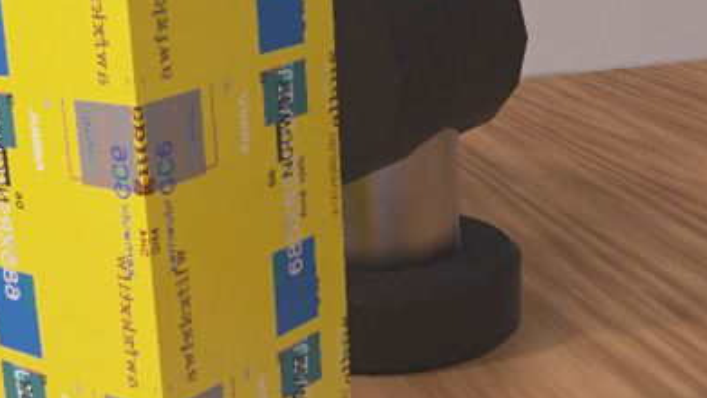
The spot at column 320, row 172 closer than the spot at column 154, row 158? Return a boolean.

false

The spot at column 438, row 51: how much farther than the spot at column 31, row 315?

6.7 inches

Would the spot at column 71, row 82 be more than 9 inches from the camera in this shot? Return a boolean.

true

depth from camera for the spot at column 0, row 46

11.2 inches

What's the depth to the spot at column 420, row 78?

18.3 inches

